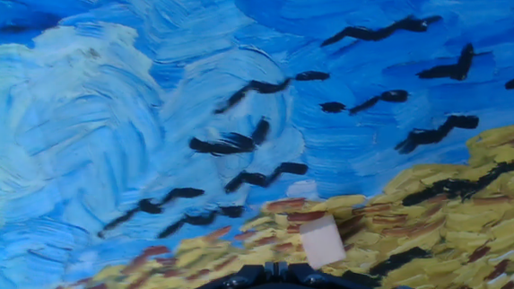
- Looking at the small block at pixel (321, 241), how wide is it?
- Approximately 3.0 centimeters
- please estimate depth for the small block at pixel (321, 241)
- Approximately 32.0 centimeters
